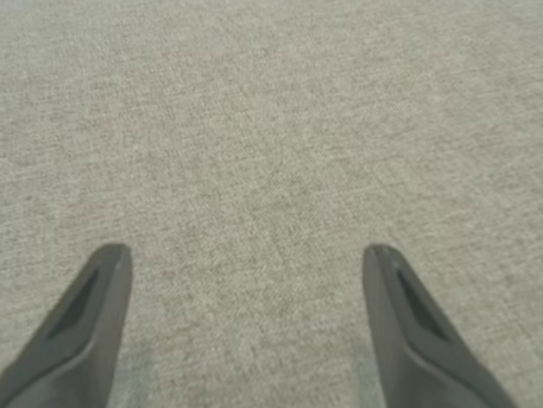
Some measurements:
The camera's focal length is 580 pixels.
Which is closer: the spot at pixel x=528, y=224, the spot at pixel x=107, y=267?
The spot at pixel x=107, y=267.
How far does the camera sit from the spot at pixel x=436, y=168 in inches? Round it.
Approximately 6 in.
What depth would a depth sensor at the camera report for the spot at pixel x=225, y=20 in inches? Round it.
9 in from the camera.
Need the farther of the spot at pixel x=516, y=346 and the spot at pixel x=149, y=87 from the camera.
The farther one is the spot at pixel x=149, y=87.
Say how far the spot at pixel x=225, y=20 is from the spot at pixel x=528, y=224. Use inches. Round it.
6 in
